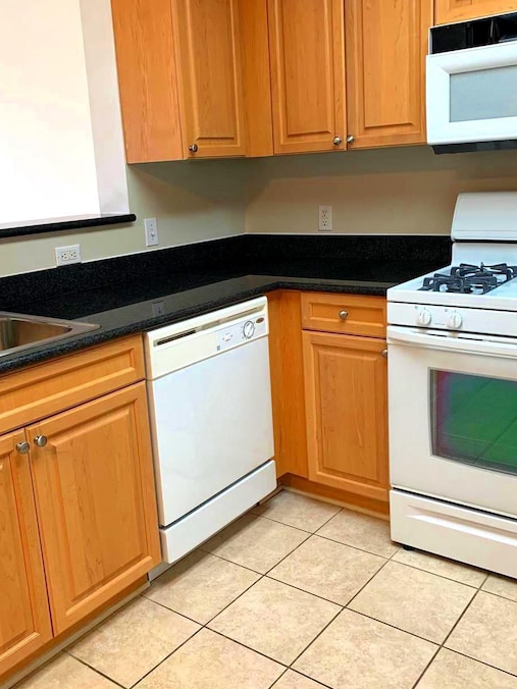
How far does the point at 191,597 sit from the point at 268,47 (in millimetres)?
2091

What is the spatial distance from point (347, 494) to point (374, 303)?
822mm

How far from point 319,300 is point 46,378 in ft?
3.54

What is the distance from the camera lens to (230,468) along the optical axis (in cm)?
240

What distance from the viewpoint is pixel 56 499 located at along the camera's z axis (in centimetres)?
181

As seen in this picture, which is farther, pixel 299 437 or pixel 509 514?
pixel 299 437

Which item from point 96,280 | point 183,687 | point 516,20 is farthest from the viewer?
point 96,280

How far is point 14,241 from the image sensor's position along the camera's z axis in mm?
2328

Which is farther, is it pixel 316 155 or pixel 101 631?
pixel 316 155

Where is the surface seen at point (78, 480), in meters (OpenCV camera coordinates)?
(-0.50, 0.38, 1.86)

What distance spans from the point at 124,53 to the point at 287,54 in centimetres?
64

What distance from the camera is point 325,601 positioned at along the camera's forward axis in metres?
2.14

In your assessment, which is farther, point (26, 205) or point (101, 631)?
point (26, 205)

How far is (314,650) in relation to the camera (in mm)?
1929

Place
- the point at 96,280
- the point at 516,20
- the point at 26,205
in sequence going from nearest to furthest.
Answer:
the point at 516,20 < the point at 96,280 < the point at 26,205

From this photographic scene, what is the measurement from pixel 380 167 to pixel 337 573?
5.34 feet

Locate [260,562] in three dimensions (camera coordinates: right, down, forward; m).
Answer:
(0.01, 0.76, 2.38)

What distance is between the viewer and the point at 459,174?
103 inches

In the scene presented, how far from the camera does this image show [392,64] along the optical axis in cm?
239

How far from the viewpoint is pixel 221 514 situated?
237 cm

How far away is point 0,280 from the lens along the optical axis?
2286 mm

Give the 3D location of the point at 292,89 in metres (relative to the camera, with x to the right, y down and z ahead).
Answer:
(0.13, -1.02, 2.64)

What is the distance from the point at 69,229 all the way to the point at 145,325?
750mm
